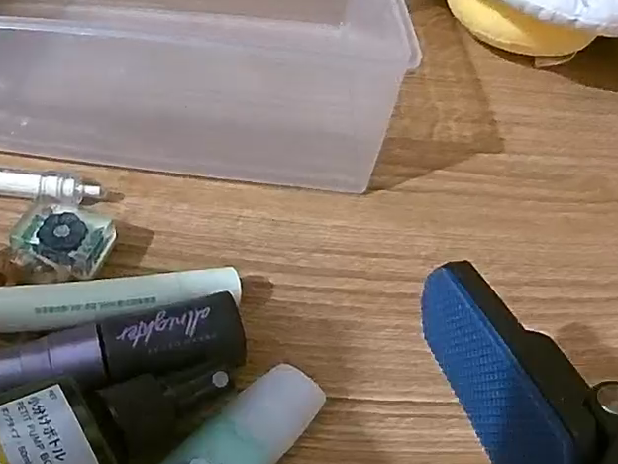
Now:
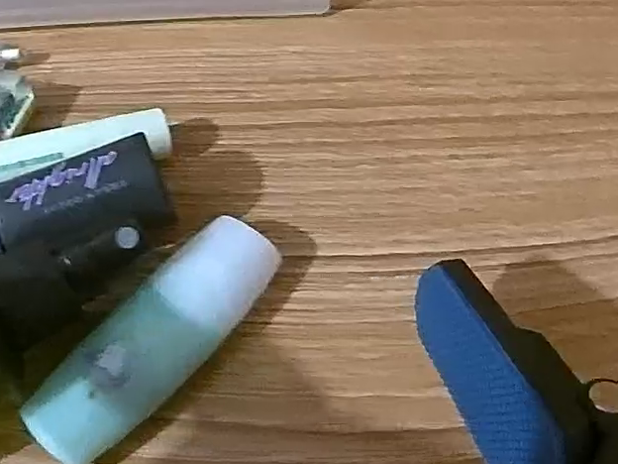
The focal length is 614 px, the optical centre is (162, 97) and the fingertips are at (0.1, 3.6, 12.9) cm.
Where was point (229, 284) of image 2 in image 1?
[286, 416]
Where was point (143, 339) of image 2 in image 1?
[220, 456]
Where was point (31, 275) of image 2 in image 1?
[147, 404]
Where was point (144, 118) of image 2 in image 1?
[223, 276]
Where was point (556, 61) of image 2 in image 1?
[542, 253]
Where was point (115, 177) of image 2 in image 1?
[209, 330]
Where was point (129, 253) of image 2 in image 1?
[219, 390]
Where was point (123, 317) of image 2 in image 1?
[204, 437]
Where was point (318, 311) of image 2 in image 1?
[346, 441]
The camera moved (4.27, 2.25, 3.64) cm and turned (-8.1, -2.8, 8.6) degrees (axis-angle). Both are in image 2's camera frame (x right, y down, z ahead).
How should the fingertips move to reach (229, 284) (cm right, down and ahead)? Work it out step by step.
Match in image 1: (286, 416)
Lens distortion: too large to triangulate
Depth ≈ 13.7 cm
Right of the camera = (x − centre x) × depth ÷ focal length = (229 − 162) × 13.7 ÷ 614 = 1.5 cm
Down from the camera = (y − centre y) × depth ÷ focal length = (284 − 97) × 13.7 ÷ 614 = 4.2 cm
Offset = (right, down, depth) − fingertips = (1.5, 4.2, 13.7) − (0.1, 3.6, 12.9) = (1.4, 0.6, 0.8) cm
Would closing now pinch that exact spot? maybe
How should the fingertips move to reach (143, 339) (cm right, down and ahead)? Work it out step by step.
Match in image 1: (220, 456)
Lens distortion: too large to triangulate
Depth ≈ 12.8 cm
Right of the camera ≈ -0.4 cm
Down from the camera ≈ 5.3 cm
Offset = (right, down, depth) − fingertips = (-0.4, 5.3, 12.8) − (0.1, 3.6, 12.9) = (-0.5, 1.7, -0.1) cm
Would closing now pinch that exact spot? maybe
